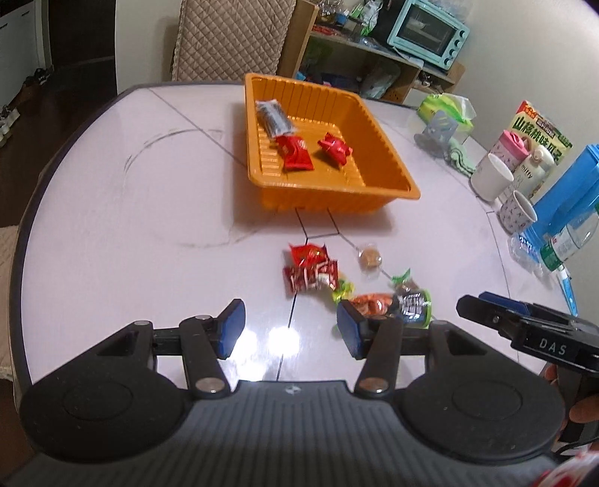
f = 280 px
Of point (330, 190) and point (381, 53), which one is farther from the camera? Tell me briefly.
Of the pair point (381, 53) and point (330, 190), the one farther out is point (381, 53).
Which is farther out, point (231, 126) or point (500, 191)? Tell me briefly.
In this photo, of point (231, 126) and point (500, 191), the more distant one is point (500, 191).
Nearer to camera: point (318, 166), or point (398, 15)? Tell me briefly.
Comparing how far point (318, 166) and point (398, 15) are from the camera, the nearer is point (318, 166).
What distance is point (312, 70) from the camera at in m? Tell me briefly.
The camera is separated from point (312, 70) by 1.240 m.
